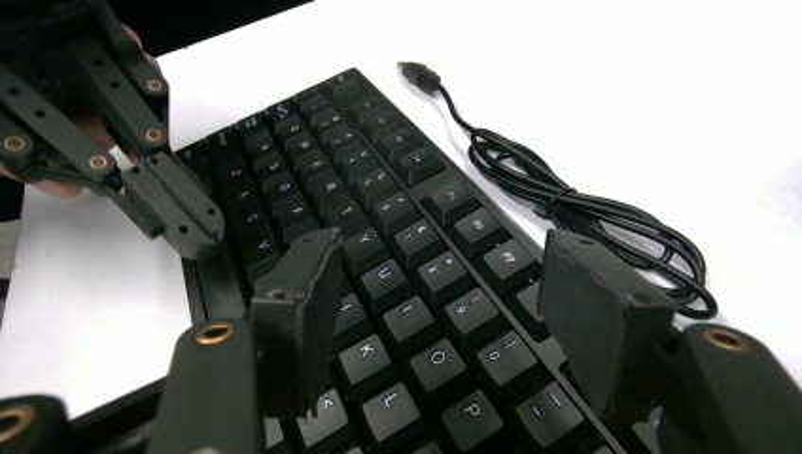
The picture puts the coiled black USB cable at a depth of 20.1 centimeters.
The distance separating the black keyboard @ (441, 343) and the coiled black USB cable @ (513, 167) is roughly 10.5 centimeters.
